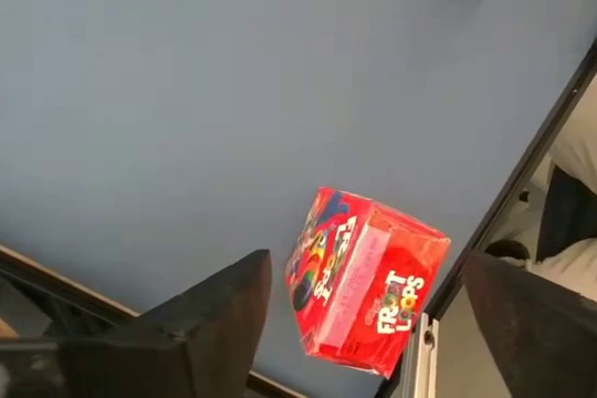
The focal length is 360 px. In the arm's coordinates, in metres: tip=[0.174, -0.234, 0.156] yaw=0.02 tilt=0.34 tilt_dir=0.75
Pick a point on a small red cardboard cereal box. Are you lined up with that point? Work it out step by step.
Small red cardboard cereal box: pixel (362, 266)
Spot straight below the gripper: (297, 202)
Offset right in the image ≈ 0.010 m
Offset up in the image ≈ -0.013 m
Image right, in the arm's axes = (cos(yaw), sin(yaw)) = (cos(0.02), sin(0.02)) = (1.000, 0.020)
Image up, in the arm's axes = (-sin(yaw), cos(yaw)) = (-0.020, 1.000)
Move = offset right × image right + offset up × image up = 0.010 × (1.000, 0.020) + (-0.013) × (-0.020, 1.000) = (0.010, -0.013) m
New position = tip + move = (0.174, -0.234) + (0.010, -0.013) = (0.184, -0.247) m
Length of the move = √(0.010² + (-0.013)²) = 0.016 m
Lined up (within 0.02 m)? 0.016 < 0.02, so yes
